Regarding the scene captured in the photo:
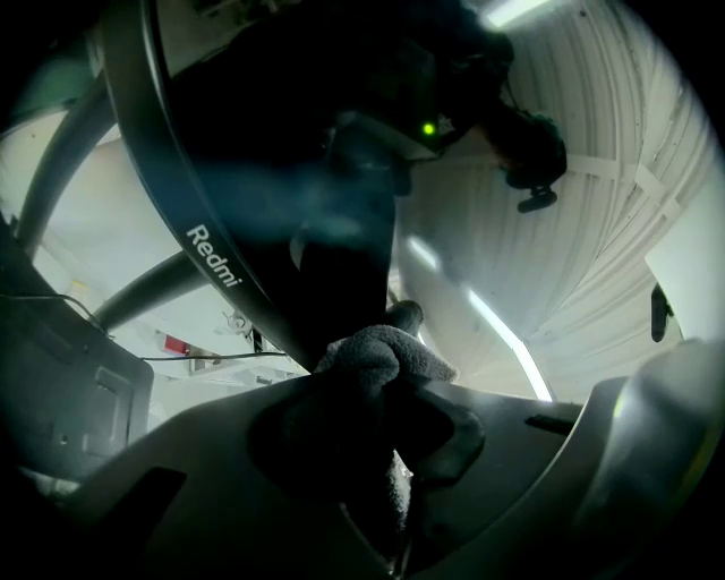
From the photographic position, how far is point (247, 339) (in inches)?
25.14

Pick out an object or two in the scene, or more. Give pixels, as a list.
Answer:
- TV (210, 215)

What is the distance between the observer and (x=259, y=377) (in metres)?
0.942
